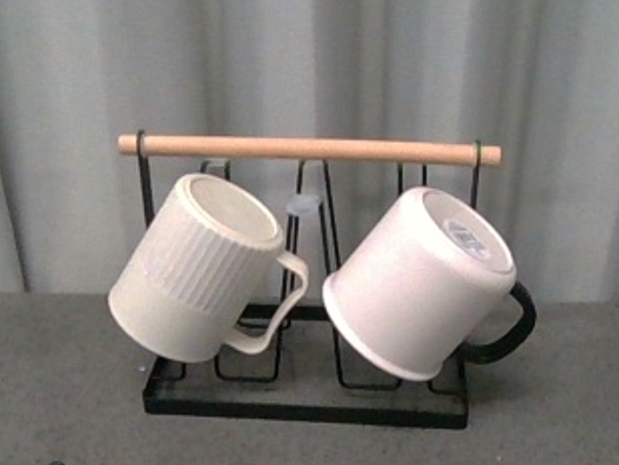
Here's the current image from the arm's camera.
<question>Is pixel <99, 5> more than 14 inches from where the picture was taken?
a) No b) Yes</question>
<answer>b</answer>
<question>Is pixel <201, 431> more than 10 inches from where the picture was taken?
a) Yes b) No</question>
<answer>a</answer>
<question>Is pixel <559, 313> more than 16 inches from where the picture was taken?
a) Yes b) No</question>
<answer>a</answer>
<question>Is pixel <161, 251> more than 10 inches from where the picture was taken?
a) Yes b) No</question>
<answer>a</answer>
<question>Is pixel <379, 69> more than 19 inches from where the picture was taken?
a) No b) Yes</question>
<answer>b</answer>
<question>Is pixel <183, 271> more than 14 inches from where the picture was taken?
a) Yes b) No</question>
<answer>a</answer>
